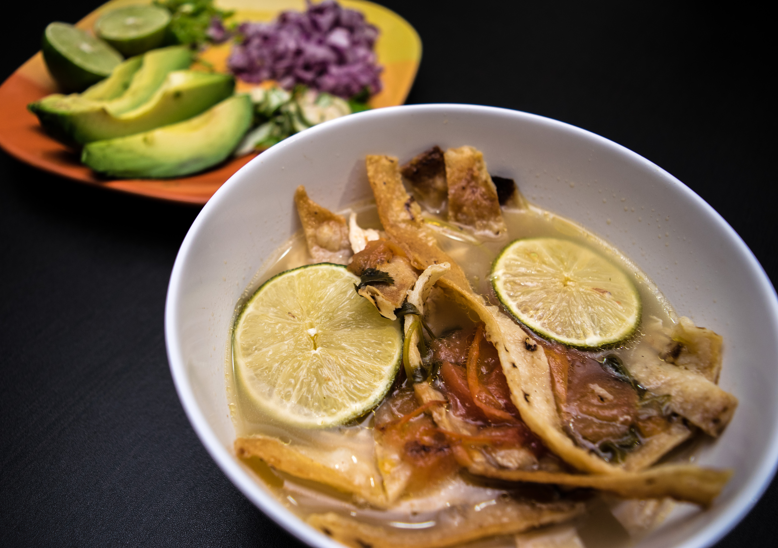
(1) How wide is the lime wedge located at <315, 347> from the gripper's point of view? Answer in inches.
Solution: 2.0in
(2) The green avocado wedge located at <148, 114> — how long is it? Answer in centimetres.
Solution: 9.9cm
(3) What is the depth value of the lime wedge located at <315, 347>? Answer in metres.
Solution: 0.189m
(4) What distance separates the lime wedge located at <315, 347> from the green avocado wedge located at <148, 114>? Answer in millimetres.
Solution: 187mm
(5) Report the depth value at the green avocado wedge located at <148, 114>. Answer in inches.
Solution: 12.3in
